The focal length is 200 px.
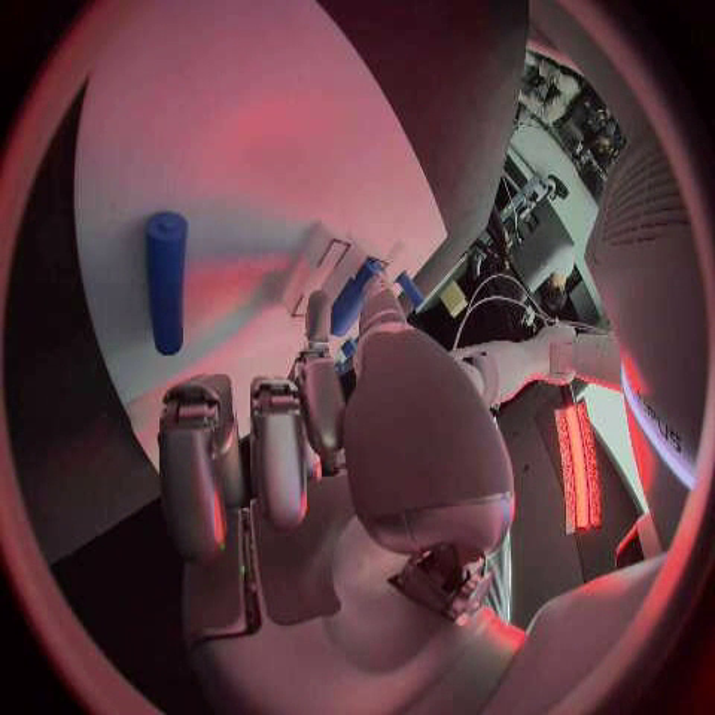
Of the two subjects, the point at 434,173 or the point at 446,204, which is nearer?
the point at 434,173

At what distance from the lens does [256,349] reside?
0.153 meters

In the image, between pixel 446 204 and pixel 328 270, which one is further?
pixel 446 204

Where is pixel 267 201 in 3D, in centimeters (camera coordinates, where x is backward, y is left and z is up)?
(-7.4, 3.7, 5.5)

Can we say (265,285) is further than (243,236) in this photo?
Yes

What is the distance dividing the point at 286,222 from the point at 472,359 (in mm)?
384

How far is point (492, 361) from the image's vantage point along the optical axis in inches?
13.63

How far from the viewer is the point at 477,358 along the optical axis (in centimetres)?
35.4

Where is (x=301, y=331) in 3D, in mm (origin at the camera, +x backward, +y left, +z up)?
(-188, 48, 19)

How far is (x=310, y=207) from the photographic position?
9.3 centimetres

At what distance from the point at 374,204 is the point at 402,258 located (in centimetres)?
11.4

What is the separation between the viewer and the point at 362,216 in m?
0.126

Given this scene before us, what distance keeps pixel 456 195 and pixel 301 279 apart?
22.2 centimetres

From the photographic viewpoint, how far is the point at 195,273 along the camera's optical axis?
0.232 feet

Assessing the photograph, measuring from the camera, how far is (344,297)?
14.9 centimetres

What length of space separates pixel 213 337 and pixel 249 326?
26 millimetres

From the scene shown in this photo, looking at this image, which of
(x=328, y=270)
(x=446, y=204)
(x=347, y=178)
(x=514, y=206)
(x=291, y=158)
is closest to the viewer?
(x=291, y=158)

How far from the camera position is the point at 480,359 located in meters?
0.351

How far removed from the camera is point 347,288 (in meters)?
0.145

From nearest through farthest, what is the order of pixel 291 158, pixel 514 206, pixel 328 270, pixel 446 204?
pixel 291 158, pixel 328 270, pixel 446 204, pixel 514 206

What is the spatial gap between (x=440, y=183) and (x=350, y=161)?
125mm

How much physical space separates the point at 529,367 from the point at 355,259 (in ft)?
1.522

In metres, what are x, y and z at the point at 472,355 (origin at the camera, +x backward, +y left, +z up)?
(-0.362, -0.244, 0.002)
